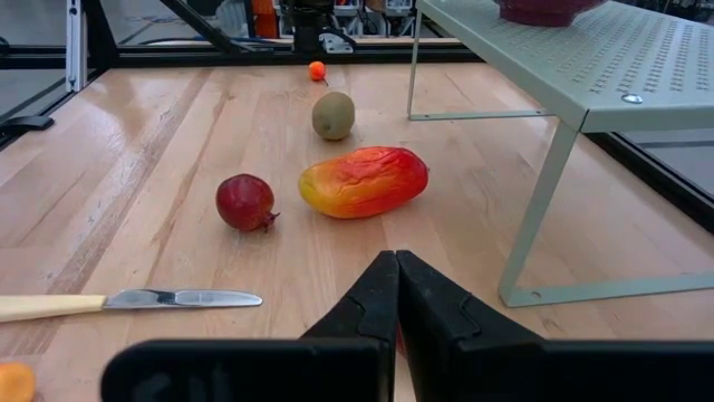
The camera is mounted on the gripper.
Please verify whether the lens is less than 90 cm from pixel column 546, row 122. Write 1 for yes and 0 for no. 1
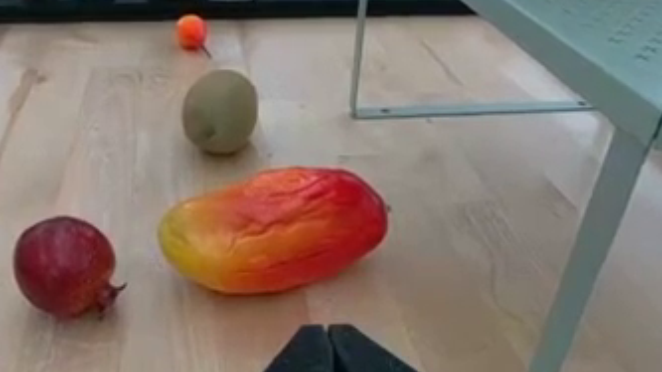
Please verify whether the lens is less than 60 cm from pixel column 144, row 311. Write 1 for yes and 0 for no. 1
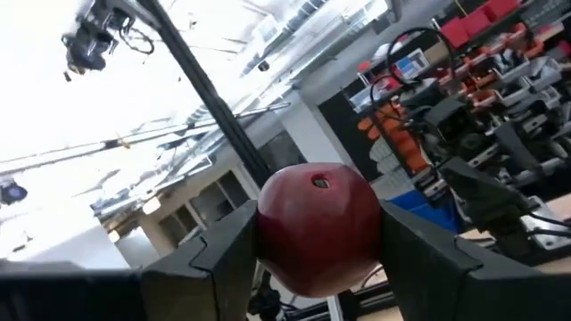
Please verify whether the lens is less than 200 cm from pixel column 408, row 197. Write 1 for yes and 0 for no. 0
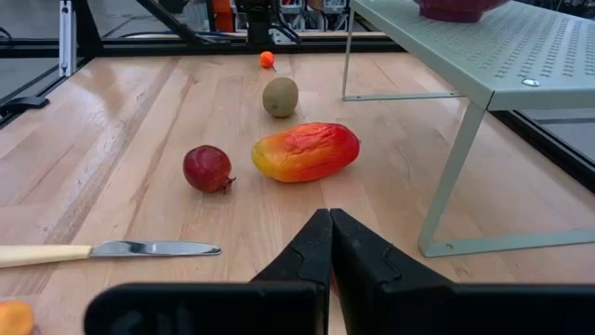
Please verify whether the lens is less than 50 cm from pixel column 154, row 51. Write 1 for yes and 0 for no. 0
